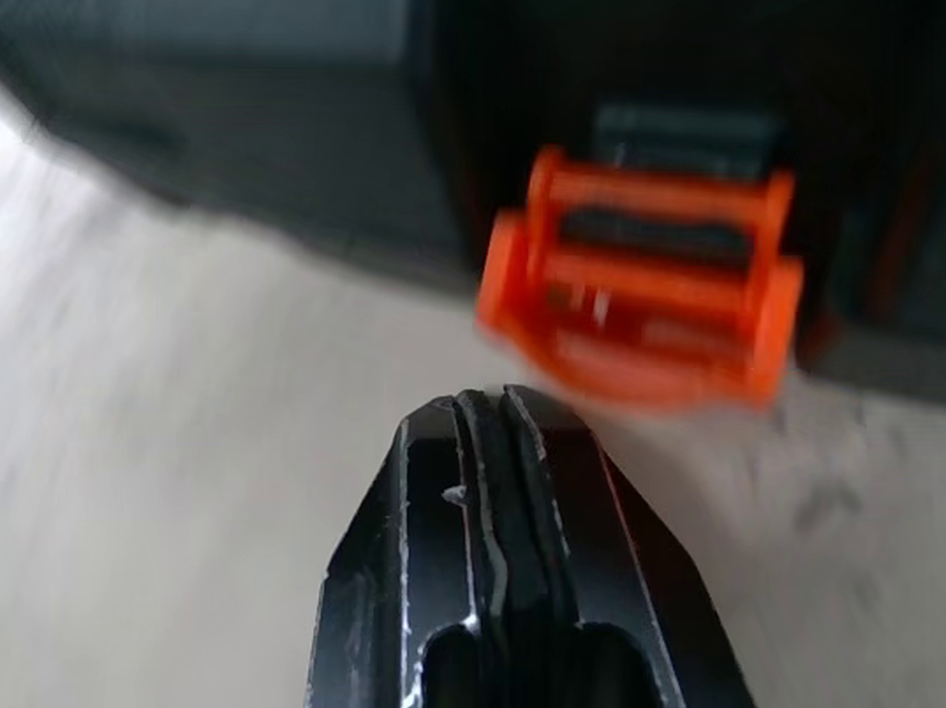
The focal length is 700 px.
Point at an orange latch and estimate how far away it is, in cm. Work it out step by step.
Position in the image: (643, 279)
Edges: (484, 266), (798, 299)
Size in pixels = √((798 - 484)² + (299 - 266)²) = 316 px
Real size ≈ 2.9 cm
Depth = focal length × real size / size in pixels = 700 × 2.9 / 316 = 6.4 cm
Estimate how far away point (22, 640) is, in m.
0.111
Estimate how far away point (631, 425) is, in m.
0.087
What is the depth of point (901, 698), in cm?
7.0
